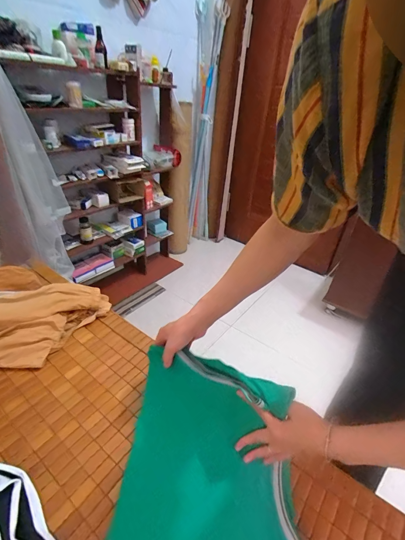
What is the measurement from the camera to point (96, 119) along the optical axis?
1143mm

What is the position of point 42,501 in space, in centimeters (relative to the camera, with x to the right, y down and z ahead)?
(-24.6, 35.7, 41.2)

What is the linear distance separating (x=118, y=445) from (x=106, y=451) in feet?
0.069

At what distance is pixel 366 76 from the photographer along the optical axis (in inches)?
7.77

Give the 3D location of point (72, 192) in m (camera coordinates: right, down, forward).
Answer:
(-0.541, -0.323, 1.161)

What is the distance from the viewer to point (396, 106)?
21.4cm

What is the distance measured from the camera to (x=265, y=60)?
1.651 metres

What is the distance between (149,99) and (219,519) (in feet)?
5.078

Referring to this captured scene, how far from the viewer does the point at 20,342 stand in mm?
624

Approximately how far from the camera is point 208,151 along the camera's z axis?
72.58 inches

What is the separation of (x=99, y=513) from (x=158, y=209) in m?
1.416

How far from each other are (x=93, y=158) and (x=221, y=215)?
3.487ft

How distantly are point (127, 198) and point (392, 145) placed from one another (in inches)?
50.34

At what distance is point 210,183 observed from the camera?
6.502 feet

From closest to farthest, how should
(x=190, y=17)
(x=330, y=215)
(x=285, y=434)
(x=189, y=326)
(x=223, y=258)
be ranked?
(x=330, y=215), (x=285, y=434), (x=189, y=326), (x=190, y=17), (x=223, y=258)

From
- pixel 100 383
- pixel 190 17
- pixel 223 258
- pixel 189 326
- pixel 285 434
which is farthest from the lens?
pixel 223 258

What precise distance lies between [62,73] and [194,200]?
1013 mm

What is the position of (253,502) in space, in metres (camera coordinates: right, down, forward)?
(0.078, 0.363, 0.428)

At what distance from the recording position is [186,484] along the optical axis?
0.434m

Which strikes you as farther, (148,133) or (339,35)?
(148,133)

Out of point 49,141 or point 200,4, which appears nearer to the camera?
point 49,141

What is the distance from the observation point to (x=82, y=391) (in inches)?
22.56

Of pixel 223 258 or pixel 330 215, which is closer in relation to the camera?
pixel 330 215
